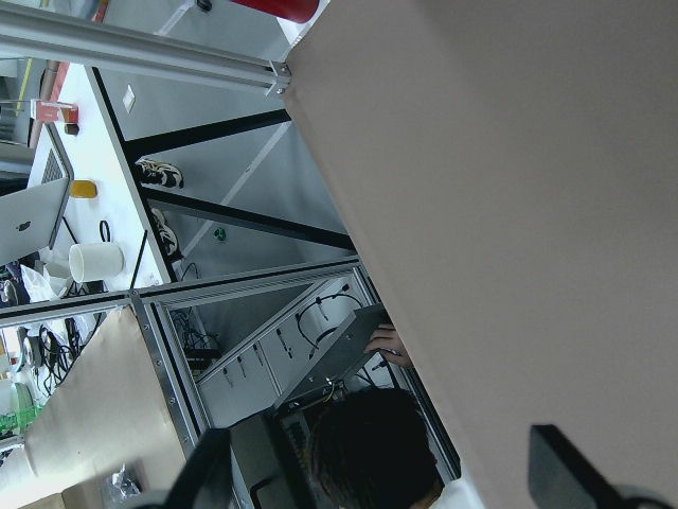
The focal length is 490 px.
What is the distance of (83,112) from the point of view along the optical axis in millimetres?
1390

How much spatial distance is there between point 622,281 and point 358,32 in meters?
0.40

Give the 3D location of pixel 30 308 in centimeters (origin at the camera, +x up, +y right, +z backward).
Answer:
(-10.5, -60.4, -94.2)

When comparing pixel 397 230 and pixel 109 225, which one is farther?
pixel 109 225

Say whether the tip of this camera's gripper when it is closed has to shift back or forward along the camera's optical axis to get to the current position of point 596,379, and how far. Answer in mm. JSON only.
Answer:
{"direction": "forward", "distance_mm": 263}

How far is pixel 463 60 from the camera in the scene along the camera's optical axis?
1.607 ft

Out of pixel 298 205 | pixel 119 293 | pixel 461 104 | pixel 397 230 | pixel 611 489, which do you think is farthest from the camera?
pixel 298 205

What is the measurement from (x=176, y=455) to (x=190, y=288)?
0.36m

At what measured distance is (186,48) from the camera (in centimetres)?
54.7

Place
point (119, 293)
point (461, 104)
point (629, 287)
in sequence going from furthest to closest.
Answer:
point (119, 293)
point (461, 104)
point (629, 287)

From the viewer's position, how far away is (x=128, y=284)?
1.23 m

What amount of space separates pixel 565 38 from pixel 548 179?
12.2 cm

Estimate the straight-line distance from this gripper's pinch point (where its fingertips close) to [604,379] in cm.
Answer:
33.8

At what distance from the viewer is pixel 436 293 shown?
528mm

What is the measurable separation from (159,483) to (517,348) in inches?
32.82

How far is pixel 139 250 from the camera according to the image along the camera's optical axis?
1.20m

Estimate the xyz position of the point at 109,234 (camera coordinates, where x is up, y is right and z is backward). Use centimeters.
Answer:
(5.0, -62.2, -130.3)

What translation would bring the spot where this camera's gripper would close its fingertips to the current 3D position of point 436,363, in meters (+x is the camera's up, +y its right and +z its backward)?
(-0.060, 0.090, -0.372)

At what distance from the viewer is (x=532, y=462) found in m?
0.14

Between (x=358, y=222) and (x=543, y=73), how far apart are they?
0.841 feet

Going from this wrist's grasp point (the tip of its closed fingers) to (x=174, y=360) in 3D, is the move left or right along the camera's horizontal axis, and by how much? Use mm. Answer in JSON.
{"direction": "left", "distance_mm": 358}

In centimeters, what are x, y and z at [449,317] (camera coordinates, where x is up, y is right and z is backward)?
(-6.8, 11.2, -51.8)

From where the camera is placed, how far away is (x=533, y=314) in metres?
0.46

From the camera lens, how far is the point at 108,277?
1.24m

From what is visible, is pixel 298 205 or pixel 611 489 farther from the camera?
pixel 298 205

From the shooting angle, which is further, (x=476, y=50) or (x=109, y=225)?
(x=109, y=225)

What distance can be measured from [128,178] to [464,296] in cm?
100.7
